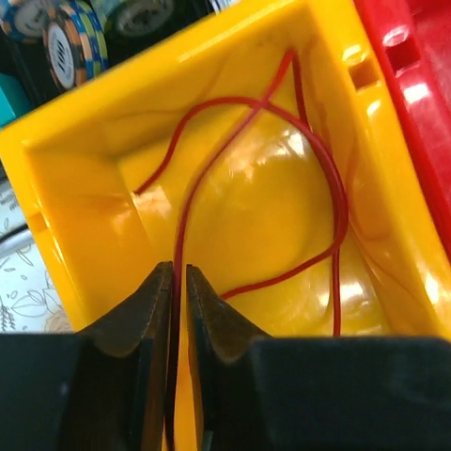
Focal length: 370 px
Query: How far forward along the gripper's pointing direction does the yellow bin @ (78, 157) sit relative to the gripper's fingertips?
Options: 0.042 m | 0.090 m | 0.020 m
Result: 0.042 m
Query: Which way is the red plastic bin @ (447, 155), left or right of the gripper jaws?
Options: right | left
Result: right
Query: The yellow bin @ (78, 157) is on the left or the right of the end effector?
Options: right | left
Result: left
